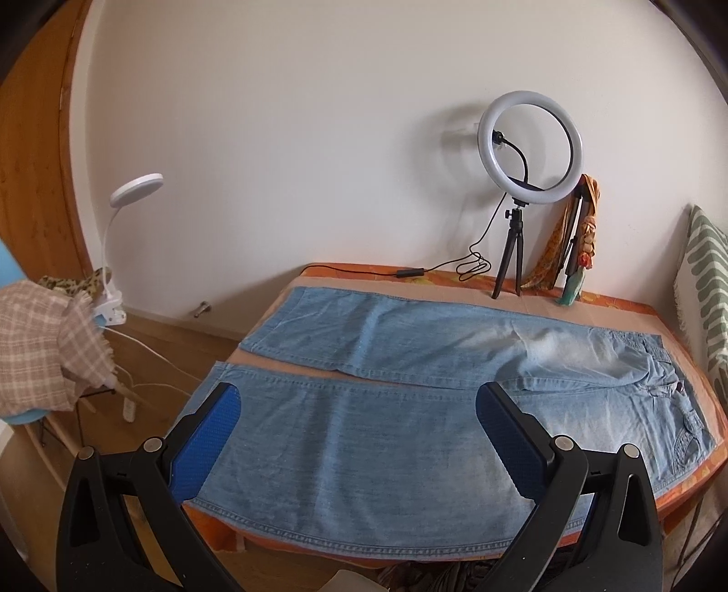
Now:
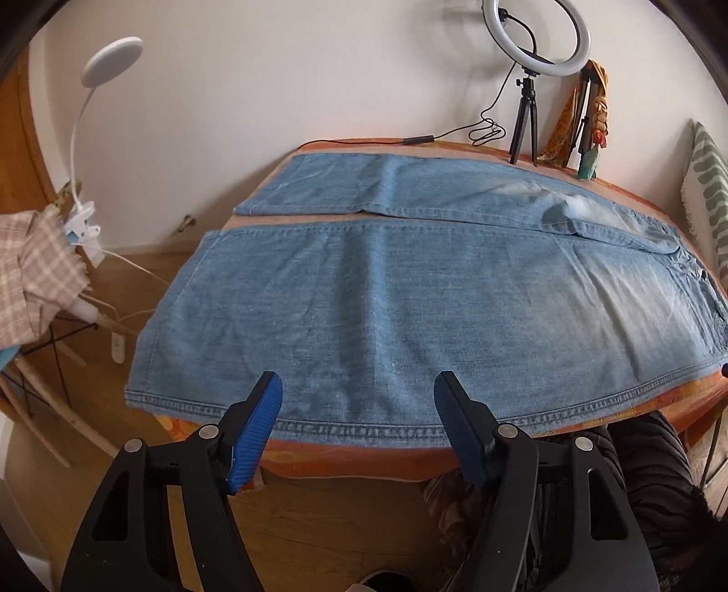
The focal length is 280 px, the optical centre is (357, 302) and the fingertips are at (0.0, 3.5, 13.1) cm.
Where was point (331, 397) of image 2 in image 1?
[287, 515]
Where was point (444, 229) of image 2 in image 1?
[397, 395]
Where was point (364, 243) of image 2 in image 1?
[330, 406]
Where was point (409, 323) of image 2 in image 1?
[347, 476]
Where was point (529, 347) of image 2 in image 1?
[431, 503]
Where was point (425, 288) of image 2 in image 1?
[365, 450]
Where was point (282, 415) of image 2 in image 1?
[256, 518]
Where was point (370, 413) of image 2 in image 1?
[308, 528]
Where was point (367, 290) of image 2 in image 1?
[322, 449]
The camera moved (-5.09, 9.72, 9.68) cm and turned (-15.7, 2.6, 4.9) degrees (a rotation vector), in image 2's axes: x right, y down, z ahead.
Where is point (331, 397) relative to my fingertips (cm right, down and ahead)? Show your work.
In image 1: (287, 515)
Lens distortion: too large to triangulate
Estimated depth ~ 17.3 cm
Right of the camera ~ -1.7 cm
Down from the camera ~ 6.1 cm
From the fingertips = (right, down, depth) - fingertips = (-1.7, 6.1, 17.3) - (0.0, 3.5, 13.1) = (-1.7, 2.6, 4.2) cm
Between the fingers? no
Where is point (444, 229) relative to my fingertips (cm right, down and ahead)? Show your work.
In image 1: (397, 395)
Lens distortion: too large to triangulate
Estimated depth ~ 28.8 cm
Right of the camera ~ 9.4 cm
Down from the camera ~ -8.0 cm
From the fingertips = (right, down, depth) - fingertips = (9.4, -8.0, 28.8) - (0.0, 3.5, 13.1) = (9.4, -11.5, 15.7) cm
Between the fingers? no
